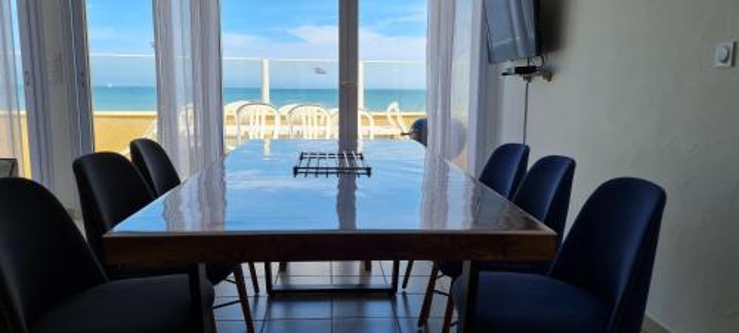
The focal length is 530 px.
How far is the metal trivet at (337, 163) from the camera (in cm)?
221.1
